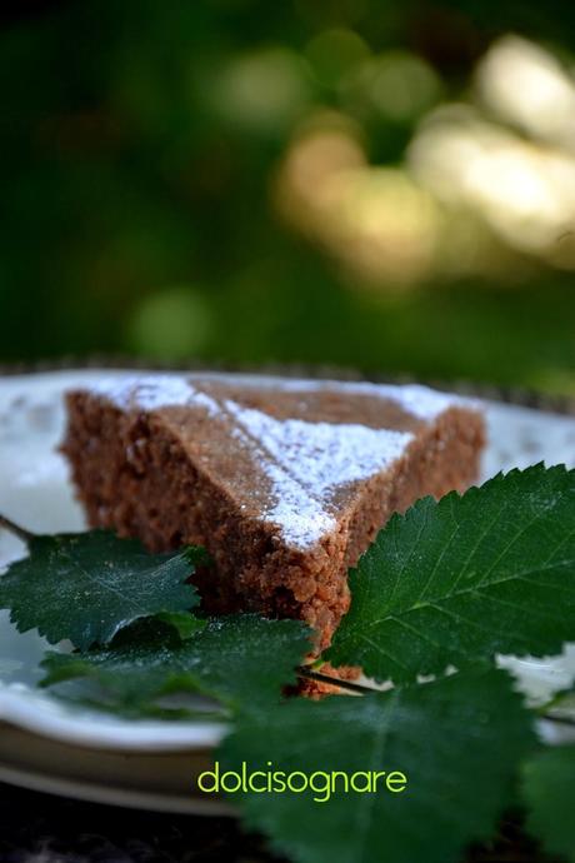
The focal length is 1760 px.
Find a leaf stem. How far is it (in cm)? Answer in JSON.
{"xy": [334, 681], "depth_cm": 32.9}
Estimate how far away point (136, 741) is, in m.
0.293
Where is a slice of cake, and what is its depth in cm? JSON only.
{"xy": [265, 475], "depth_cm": 38.2}
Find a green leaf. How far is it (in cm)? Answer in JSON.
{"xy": [189, 662], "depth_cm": 32.1}
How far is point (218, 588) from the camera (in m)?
0.380
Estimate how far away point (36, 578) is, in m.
0.366
